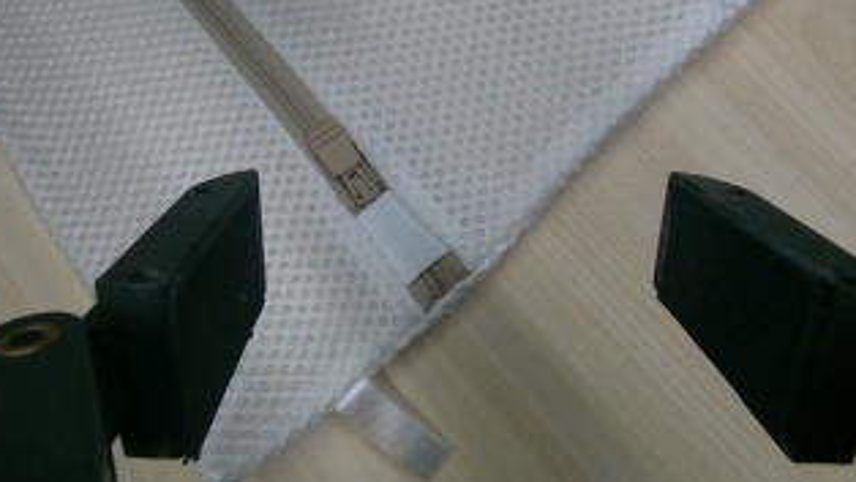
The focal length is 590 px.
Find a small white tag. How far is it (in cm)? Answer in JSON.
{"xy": [393, 431], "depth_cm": 15.7}
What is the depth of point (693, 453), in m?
0.15
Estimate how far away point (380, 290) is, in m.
0.17
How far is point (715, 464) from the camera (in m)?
0.15
